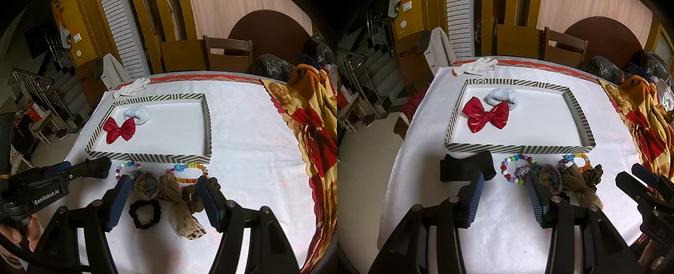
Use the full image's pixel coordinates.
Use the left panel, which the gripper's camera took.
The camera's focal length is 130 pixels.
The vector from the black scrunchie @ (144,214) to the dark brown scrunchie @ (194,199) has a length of 98 mm.
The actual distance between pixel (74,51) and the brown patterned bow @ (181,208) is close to 1455 mm.
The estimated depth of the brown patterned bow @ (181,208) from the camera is 190 mm.
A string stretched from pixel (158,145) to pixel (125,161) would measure 90 mm.
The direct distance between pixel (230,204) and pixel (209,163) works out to 199 mm.
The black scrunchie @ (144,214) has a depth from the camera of 221 mm.
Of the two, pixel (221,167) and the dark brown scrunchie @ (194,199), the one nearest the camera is the dark brown scrunchie @ (194,199).
